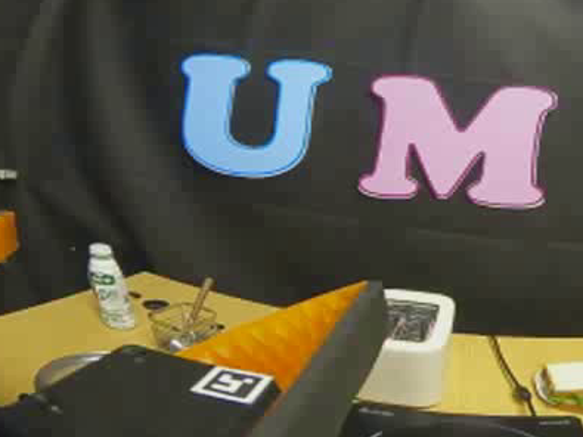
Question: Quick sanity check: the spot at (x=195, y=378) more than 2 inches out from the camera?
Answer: Yes.

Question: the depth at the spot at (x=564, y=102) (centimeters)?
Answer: 66.9 centimeters.

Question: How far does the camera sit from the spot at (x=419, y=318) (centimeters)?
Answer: 61.1 centimeters.

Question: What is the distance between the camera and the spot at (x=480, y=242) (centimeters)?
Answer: 78.6 centimeters.

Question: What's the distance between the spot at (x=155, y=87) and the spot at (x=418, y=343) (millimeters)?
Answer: 839 millimeters.

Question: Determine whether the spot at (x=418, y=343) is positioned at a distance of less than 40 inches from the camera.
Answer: Yes.

